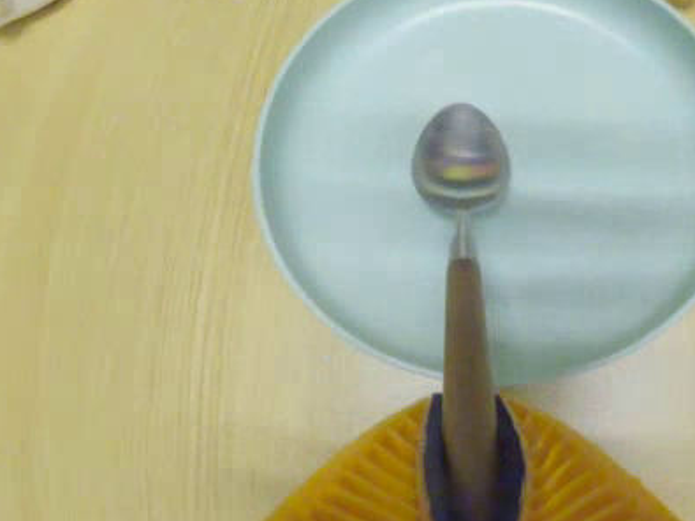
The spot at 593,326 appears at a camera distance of 8 inches.
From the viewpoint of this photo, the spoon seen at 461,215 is 9 inches away.
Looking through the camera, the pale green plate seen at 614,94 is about 9 inches away.
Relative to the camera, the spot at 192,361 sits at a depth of 10 inches.
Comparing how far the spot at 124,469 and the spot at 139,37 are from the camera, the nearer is the spot at 124,469.
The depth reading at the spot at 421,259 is 9 inches.
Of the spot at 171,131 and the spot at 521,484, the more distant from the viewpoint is the spot at 171,131.
